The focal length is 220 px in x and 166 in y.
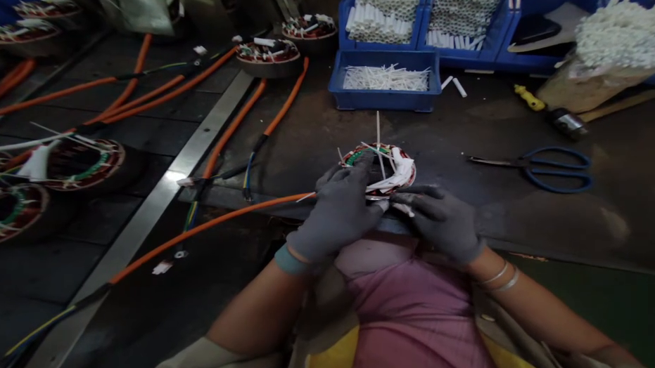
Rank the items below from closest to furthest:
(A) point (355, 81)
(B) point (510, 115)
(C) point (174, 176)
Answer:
1. (B) point (510, 115)
2. (A) point (355, 81)
3. (C) point (174, 176)

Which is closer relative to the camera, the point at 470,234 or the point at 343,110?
the point at 470,234

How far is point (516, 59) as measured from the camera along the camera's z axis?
33.1 cm

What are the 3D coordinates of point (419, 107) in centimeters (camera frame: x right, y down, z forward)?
(16.9, -18.8, 37.3)

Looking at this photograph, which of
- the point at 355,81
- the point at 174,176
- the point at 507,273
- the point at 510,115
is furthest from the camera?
the point at 174,176

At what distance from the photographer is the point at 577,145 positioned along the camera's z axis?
299 mm

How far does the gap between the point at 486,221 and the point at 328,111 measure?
0.393 m

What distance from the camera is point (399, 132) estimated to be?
392 millimetres

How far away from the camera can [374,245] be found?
17.22 inches

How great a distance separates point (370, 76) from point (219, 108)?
0.317m

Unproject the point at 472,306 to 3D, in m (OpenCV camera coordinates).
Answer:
(0.207, 0.235, 0.285)

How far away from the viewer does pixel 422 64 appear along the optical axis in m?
0.409

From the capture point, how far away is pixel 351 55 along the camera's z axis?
43.0 cm

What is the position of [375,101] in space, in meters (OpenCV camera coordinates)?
(0.087, -0.200, 0.384)

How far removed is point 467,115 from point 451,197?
0.839 feet

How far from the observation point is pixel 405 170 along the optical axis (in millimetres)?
293

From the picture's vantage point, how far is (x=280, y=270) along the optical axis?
25.2 centimetres

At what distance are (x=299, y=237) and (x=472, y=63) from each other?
512mm

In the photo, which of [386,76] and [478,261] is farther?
[386,76]

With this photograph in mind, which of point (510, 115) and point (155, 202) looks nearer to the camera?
point (510, 115)

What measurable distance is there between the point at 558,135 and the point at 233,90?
665 millimetres

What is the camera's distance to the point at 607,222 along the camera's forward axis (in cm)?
24.7

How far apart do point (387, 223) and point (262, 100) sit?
1.363 feet
